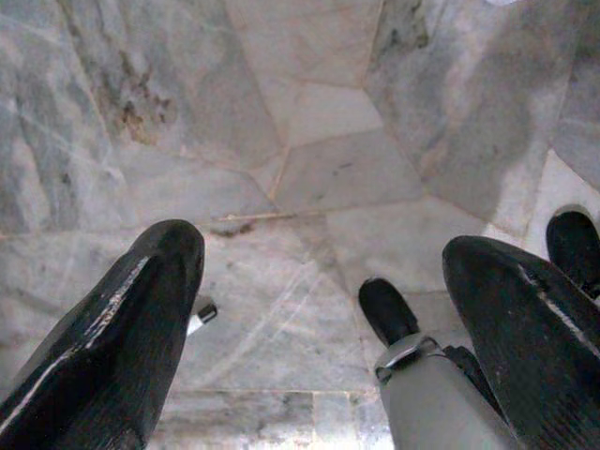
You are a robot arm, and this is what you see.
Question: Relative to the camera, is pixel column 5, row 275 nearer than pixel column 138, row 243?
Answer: no

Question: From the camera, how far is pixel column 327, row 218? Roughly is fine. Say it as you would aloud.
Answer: sixty-six centimetres

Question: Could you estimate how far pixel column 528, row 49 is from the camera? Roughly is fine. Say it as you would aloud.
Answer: sixty-one centimetres

